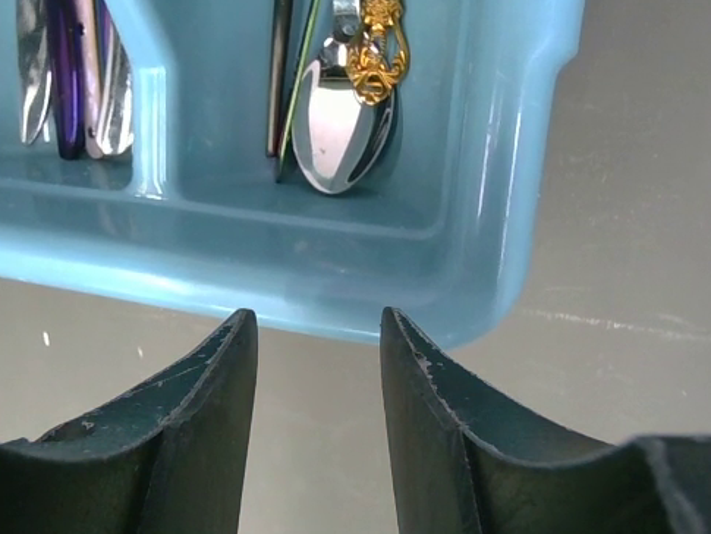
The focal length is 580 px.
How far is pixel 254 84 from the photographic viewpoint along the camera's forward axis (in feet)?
0.768

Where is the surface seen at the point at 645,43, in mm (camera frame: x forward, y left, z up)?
(209, -106, 82)

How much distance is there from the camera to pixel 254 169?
0.804 ft

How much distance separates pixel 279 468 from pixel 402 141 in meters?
0.182

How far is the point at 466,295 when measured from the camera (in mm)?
161

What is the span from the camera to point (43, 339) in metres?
0.318

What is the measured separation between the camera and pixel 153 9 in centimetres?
19.0

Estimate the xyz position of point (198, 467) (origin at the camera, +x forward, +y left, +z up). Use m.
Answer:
(0.079, 0.022, -0.027)

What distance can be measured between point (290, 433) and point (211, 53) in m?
0.186

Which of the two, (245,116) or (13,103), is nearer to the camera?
(245,116)

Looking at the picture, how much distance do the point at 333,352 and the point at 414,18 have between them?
0.152m

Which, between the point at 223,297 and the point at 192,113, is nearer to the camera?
the point at 223,297

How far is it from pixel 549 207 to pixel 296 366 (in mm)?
138

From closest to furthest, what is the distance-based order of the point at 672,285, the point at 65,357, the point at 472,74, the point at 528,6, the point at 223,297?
the point at 528,6
the point at 472,74
the point at 223,297
the point at 672,285
the point at 65,357

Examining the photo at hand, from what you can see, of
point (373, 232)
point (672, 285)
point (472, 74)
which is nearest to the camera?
point (472, 74)

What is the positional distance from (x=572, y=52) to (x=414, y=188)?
0.100 metres

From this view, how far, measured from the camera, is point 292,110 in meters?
0.228

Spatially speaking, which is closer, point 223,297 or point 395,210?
point 223,297

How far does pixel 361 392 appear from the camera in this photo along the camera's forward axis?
28.0 centimetres

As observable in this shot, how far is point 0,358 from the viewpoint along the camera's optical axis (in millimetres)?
330

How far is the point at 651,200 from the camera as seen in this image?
22.5 centimetres

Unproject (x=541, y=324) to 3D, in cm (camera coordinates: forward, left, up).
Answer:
(24.9, -7.9, -2.4)
